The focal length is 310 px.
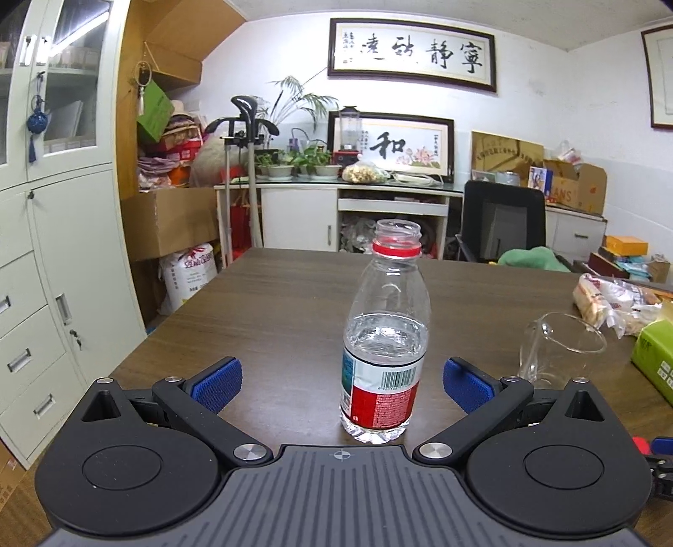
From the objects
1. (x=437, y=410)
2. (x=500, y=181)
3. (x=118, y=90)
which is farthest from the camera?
(x=500, y=181)

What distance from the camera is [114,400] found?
2.71 inches

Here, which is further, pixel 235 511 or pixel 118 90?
pixel 118 90

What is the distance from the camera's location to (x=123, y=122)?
1181 mm

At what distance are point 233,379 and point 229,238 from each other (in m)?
1.57

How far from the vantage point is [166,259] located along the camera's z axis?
4.651ft

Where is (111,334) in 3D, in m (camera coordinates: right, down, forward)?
(-0.840, 0.180, 0.907)

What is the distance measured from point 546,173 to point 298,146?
1.54 metres

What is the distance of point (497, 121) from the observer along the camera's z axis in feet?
5.80

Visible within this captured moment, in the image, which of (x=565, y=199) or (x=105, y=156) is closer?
(x=105, y=156)

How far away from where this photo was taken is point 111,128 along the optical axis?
2.532 ft

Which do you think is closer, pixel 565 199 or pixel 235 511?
pixel 235 511

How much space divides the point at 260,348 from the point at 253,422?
0.11 meters

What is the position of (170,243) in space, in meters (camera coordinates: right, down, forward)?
(-0.813, -0.197, 1.329)

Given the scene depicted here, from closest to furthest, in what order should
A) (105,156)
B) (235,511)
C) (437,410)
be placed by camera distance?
(235,511) → (437,410) → (105,156)

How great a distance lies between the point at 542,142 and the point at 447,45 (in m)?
0.96

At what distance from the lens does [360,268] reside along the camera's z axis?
0.58 metres

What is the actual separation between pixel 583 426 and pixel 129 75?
1.95 metres

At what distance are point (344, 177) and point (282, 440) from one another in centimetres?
146.0

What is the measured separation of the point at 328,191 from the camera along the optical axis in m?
1.50

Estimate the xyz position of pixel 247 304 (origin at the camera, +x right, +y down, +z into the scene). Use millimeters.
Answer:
(-134, 29, 434)

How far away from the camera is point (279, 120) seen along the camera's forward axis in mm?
1781

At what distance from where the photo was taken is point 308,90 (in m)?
1.79
